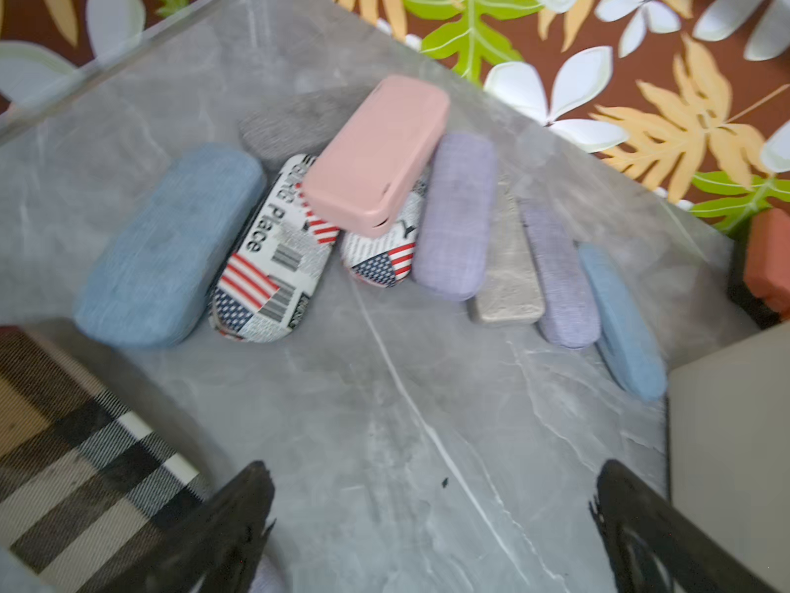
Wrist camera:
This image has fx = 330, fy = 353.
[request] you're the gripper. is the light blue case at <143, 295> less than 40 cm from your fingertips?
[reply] Yes
